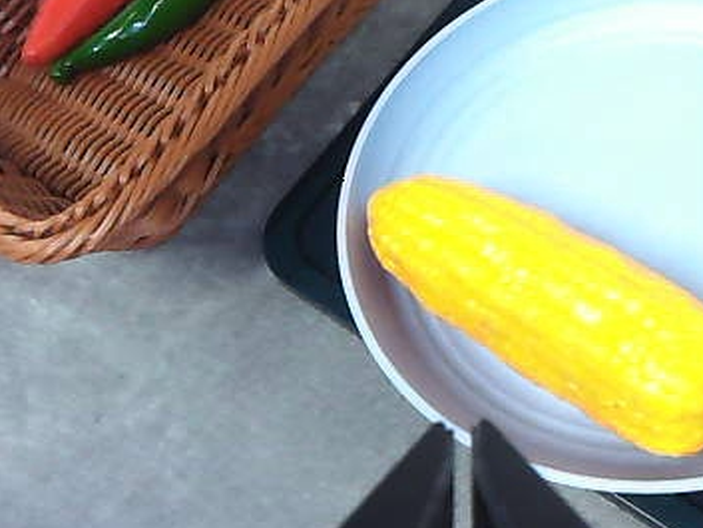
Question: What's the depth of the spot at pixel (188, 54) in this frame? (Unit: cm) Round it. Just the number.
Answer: 40

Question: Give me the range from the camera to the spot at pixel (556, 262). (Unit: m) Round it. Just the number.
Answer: 0.25

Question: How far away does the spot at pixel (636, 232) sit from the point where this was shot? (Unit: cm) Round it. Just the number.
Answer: 29

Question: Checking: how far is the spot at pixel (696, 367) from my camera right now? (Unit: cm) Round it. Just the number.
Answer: 22

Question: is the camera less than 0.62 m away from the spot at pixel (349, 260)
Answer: yes

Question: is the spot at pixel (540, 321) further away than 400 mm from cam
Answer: no

